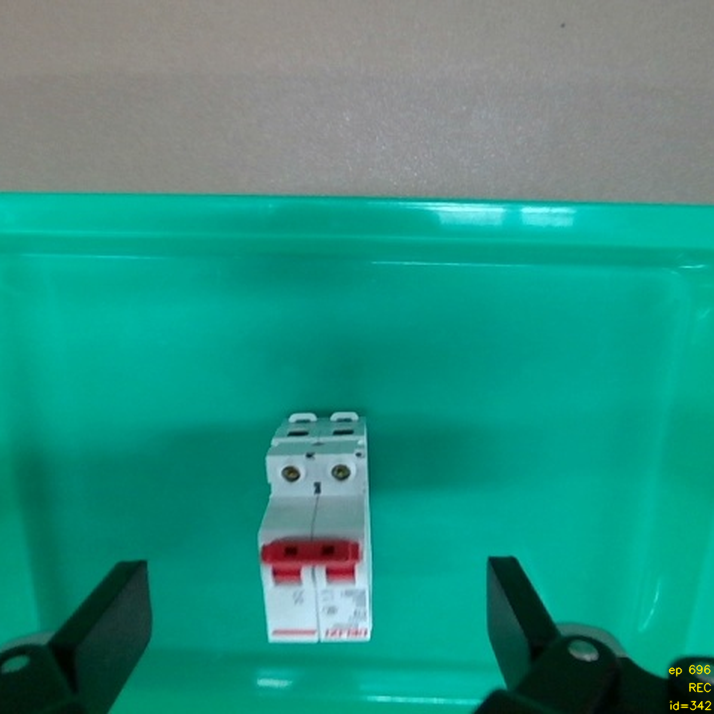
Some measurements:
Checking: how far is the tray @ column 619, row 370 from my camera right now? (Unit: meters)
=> 0.233 m
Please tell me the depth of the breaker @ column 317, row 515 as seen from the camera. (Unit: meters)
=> 0.194 m
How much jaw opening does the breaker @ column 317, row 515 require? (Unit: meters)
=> 0.036 m
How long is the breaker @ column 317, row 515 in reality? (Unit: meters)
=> 0.085 m
